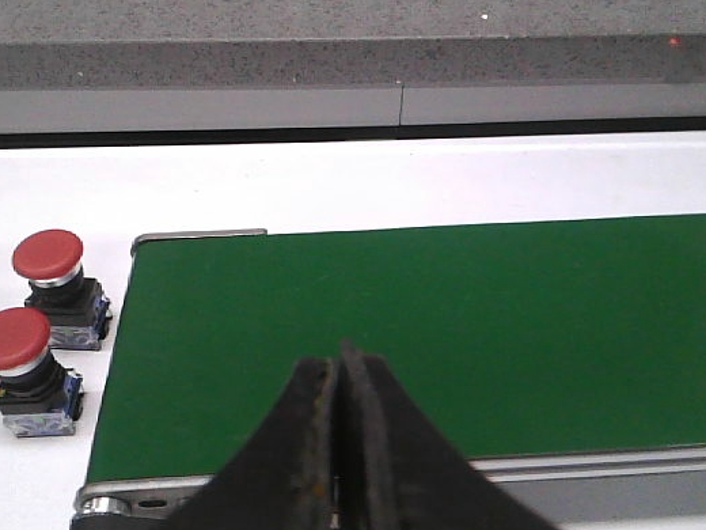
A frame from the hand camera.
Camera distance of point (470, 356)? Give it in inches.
13 inches.
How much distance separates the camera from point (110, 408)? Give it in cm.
31 centimeters.
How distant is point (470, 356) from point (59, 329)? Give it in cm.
25 centimeters.
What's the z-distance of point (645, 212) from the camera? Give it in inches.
20 inches.
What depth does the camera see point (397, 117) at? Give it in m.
0.57 meters.
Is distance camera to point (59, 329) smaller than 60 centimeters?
Yes.
